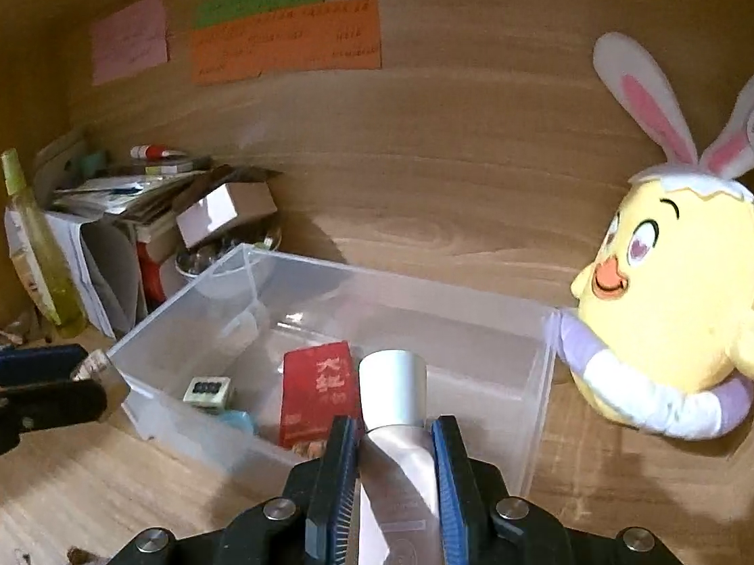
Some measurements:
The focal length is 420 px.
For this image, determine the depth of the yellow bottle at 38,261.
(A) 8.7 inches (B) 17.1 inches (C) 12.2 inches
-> C
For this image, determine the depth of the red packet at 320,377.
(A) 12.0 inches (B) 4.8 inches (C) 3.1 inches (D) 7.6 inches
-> A
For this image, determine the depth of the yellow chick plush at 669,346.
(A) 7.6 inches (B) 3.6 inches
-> A
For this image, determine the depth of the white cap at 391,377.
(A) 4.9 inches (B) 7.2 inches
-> A
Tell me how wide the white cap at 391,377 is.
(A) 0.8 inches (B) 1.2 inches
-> A
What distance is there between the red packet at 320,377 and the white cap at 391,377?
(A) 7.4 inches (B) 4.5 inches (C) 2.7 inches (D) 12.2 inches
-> A
